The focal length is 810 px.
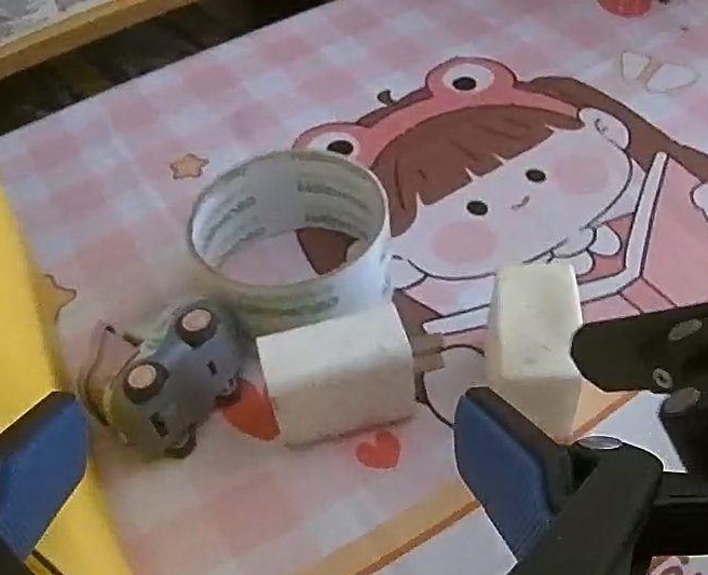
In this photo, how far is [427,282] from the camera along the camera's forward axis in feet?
1.14

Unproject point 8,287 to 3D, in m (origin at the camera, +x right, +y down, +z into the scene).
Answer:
(-0.119, 0.002, 0.261)

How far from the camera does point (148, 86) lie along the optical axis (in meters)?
0.48

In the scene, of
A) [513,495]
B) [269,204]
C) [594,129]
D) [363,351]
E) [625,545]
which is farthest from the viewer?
[594,129]

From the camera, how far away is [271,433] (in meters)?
0.30

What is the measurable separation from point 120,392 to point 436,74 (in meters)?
0.27

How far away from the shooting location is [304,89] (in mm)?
456

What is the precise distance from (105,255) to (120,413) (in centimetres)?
12.5

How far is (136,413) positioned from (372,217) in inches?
5.14

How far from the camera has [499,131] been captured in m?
0.41

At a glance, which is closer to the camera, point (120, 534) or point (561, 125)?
point (120, 534)

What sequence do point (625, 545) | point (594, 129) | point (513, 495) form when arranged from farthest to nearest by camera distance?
1. point (594, 129)
2. point (513, 495)
3. point (625, 545)

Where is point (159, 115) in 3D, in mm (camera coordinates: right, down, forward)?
(-113, -99, 452)

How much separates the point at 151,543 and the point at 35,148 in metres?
0.27

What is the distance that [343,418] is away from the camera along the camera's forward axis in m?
0.29

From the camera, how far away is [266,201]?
1.186 ft

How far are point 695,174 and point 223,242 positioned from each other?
0.23 meters

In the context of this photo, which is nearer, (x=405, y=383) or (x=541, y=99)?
(x=405, y=383)

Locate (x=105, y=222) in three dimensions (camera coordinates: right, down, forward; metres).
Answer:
(-0.126, -0.032, 0.395)

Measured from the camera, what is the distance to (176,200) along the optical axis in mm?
400

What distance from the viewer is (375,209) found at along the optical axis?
334mm

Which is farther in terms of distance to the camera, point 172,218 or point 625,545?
point 172,218

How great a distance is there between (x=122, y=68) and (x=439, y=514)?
396 mm
